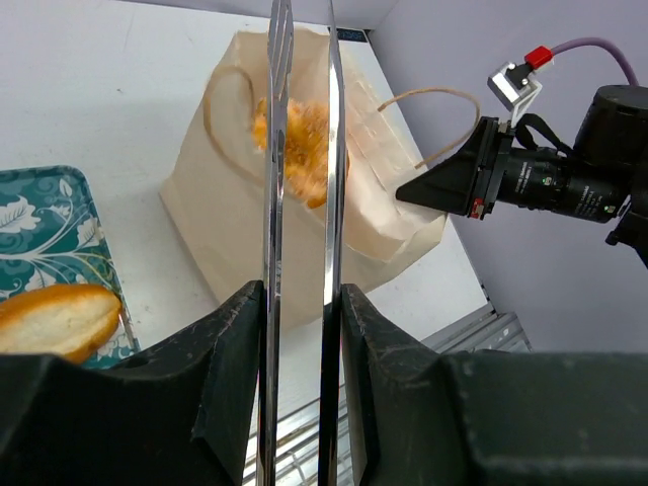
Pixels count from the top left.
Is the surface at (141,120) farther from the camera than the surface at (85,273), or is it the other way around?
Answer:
the surface at (141,120)
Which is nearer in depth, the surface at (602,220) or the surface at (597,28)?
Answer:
the surface at (602,220)
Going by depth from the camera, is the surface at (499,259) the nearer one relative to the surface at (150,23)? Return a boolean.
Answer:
false
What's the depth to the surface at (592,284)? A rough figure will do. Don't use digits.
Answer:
seventy-three centimetres
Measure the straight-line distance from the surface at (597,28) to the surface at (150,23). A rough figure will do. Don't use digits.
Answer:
seventy-four centimetres
